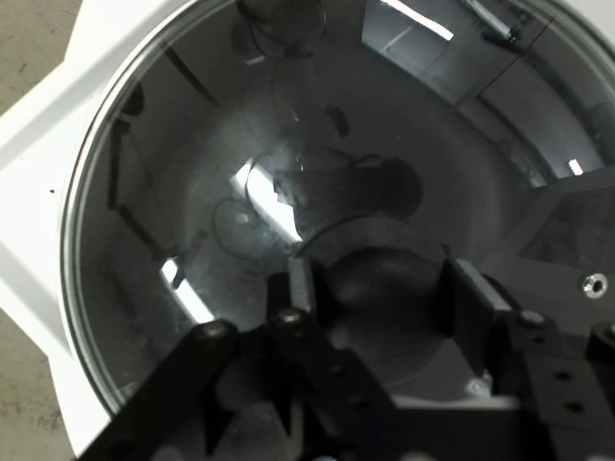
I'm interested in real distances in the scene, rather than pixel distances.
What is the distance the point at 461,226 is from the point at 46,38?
1.142 metres

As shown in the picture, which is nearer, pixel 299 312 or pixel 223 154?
pixel 299 312

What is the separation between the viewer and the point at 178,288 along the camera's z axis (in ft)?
0.708

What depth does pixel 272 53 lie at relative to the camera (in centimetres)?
20.7

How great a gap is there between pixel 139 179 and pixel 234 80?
0.197 feet

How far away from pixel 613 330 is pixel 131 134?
18.6 centimetres

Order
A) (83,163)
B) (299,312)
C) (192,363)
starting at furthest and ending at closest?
(83,163), (299,312), (192,363)

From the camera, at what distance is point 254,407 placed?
4.62 inches

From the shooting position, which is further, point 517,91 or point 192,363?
point 517,91

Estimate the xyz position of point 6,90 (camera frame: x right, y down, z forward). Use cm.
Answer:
(-68.1, -31.7, 108.2)

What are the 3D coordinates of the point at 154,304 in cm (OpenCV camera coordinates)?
(-6.8, 3.3, 21.5)

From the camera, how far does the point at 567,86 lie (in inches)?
8.21

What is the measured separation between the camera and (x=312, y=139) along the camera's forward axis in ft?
0.694

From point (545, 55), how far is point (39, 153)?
0.300 meters

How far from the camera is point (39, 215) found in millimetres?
333

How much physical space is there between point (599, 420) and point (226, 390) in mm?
72

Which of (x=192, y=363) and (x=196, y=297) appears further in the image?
(x=196, y=297)

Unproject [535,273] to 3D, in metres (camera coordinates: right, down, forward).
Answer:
(0.098, 0.019, 0.216)

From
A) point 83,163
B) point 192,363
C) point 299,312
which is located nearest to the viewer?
point 192,363

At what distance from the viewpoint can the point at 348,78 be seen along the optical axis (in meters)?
0.210

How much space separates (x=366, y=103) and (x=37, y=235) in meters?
0.257

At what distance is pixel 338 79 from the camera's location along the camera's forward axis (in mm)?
210

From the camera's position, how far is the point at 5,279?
12.96 inches
